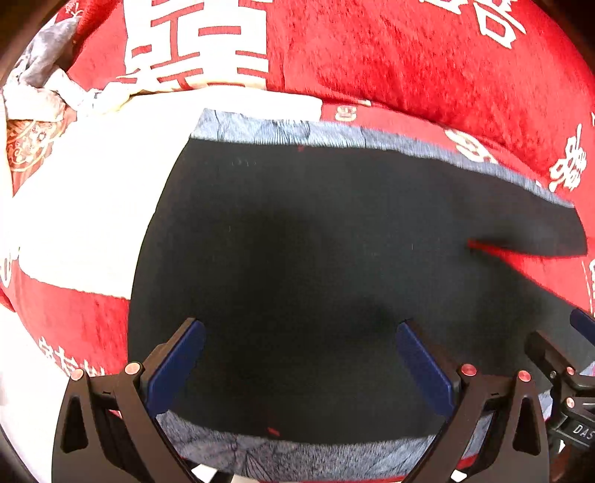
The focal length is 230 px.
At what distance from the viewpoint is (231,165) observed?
0.213m

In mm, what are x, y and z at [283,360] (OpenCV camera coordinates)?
(-11, 75, 146)

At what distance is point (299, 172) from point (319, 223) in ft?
0.204

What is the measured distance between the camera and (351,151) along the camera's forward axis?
22.9 cm

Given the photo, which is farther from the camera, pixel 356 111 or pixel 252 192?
pixel 356 111

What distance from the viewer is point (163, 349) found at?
80mm

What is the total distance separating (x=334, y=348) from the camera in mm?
148

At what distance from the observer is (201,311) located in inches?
6.16

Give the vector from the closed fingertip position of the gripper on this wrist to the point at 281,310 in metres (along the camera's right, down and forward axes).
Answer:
(-0.012, 0.006, 0.029)

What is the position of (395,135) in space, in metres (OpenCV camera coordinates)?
(0.126, -0.153, 0.253)

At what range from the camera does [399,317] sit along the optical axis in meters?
0.155

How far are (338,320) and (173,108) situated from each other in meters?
0.390

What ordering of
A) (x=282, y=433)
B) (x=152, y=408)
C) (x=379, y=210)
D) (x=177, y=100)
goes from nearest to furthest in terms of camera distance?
1. (x=152, y=408)
2. (x=282, y=433)
3. (x=379, y=210)
4. (x=177, y=100)

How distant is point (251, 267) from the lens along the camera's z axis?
17.2 centimetres

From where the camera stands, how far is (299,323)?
6.16 inches

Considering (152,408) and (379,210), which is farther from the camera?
(379,210)

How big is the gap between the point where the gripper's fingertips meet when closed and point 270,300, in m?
0.038

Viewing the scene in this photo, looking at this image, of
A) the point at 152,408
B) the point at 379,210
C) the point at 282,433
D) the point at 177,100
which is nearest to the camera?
the point at 152,408

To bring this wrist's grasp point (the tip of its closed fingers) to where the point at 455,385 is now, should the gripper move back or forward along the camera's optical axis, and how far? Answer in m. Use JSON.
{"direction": "back", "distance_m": 0.075}

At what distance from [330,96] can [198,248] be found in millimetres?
328

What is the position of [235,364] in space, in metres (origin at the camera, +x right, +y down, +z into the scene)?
(-0.045, 0.079, 0.144)

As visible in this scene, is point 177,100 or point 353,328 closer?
point 353,328

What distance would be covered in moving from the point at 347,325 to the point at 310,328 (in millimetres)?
26

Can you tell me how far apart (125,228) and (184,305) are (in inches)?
4.53

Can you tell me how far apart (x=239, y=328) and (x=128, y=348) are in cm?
10.2

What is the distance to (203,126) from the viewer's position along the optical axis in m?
0.224

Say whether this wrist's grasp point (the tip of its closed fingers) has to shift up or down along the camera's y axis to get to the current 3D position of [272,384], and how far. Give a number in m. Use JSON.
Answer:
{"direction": "down", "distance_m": 0.056}
